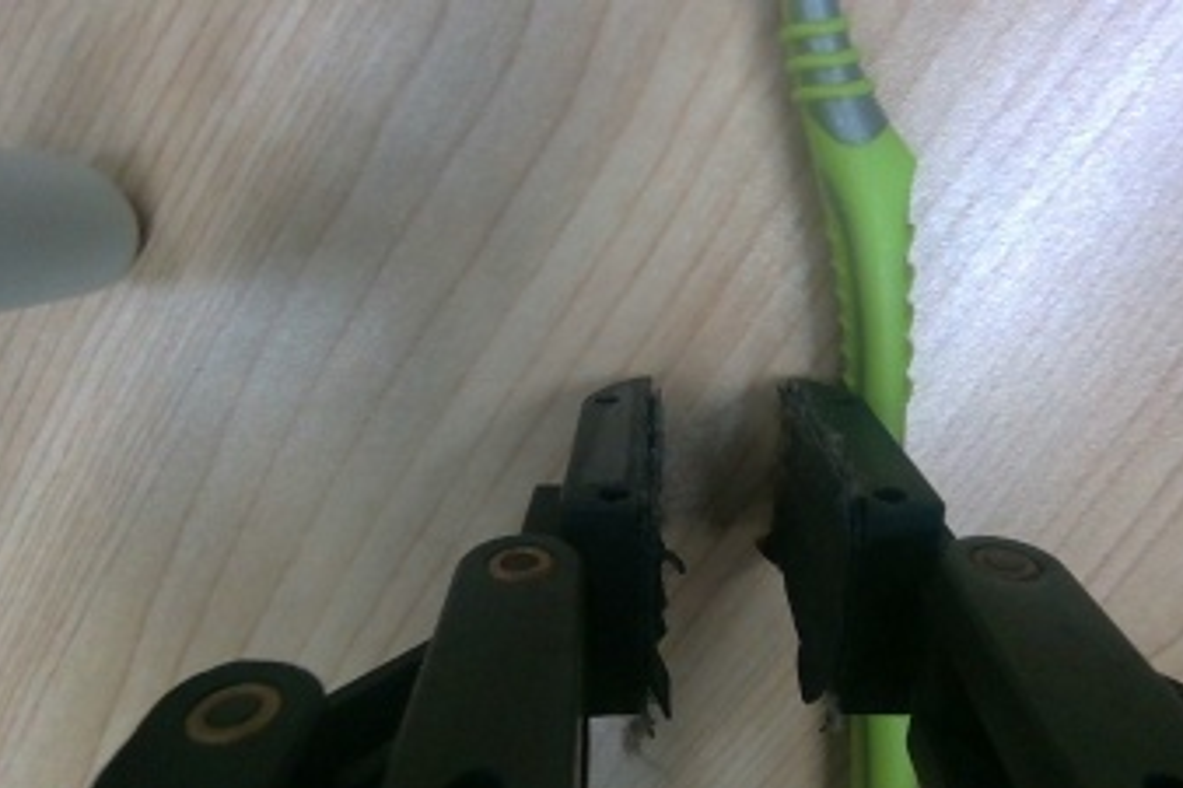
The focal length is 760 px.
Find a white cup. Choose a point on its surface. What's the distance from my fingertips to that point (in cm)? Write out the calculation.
Where the fingertips would meet: pixel (712, 471), depth ≈ 11.4 cm
White cup: pixel (22, 222), depth ≈ 8.2 cm
Forward = object depth - fingertip depth = 8.2 - 11.4 = -3.2 cm
Right of the fingertips ≈ -7.8 cm
Down from the fingertips ≈ -2.9 cm
Straight-line distance = √(forward² + right² + down²) = √((-3.2)² + (-7.8)² + (-2.9)²) = 8.9 cm
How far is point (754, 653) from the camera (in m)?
0.117
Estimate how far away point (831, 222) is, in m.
0.095
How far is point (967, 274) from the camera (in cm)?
10.0
